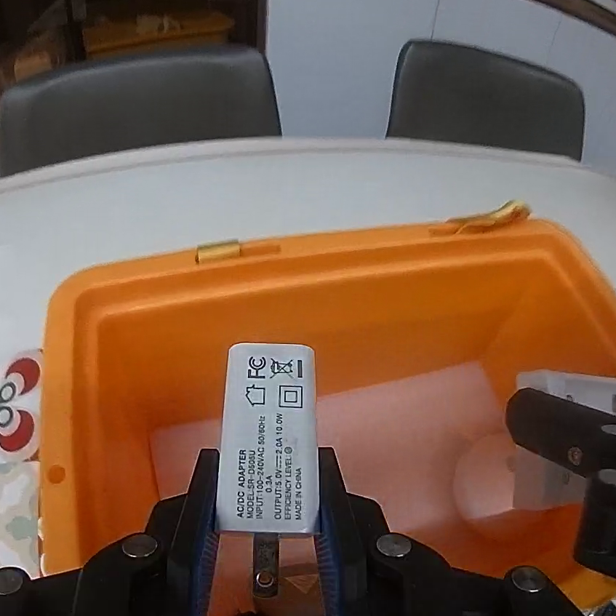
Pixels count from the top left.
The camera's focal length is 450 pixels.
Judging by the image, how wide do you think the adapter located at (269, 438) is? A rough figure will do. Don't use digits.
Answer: two centimetres
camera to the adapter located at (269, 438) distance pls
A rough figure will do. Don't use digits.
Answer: ten centimetres
